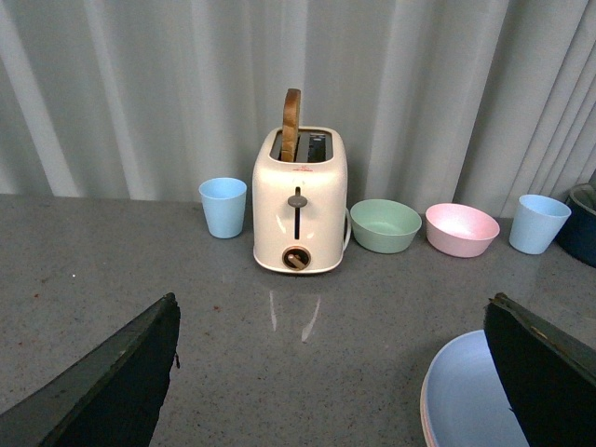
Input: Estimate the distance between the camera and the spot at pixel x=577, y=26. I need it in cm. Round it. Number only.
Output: 54
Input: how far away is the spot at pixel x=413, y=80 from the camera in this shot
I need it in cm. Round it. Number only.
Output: 62
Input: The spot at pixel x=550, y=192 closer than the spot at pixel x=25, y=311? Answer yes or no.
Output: No.
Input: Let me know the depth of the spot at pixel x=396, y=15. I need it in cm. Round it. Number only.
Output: 55
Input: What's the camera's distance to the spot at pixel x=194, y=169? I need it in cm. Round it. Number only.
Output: 72
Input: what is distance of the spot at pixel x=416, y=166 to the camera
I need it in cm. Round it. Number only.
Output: 70
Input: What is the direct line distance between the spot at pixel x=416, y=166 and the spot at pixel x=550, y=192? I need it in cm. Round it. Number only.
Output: 26
